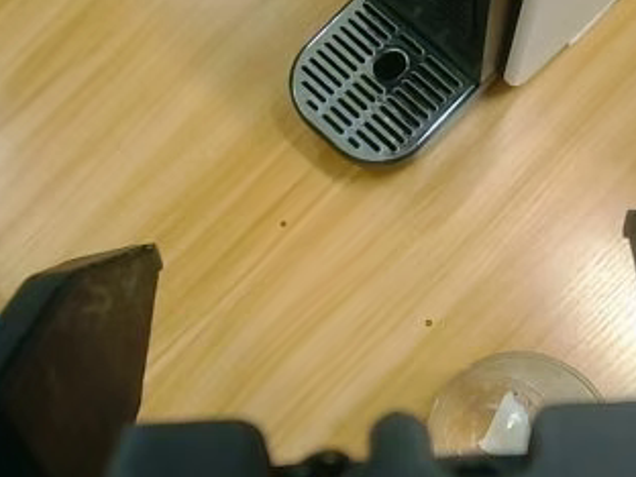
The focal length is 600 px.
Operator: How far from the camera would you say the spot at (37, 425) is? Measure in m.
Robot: 0.083 metres
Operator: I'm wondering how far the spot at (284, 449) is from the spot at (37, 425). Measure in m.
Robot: 0.250 metres
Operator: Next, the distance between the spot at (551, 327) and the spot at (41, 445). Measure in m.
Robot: 0.276 metres
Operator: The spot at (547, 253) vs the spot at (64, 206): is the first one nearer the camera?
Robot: yes
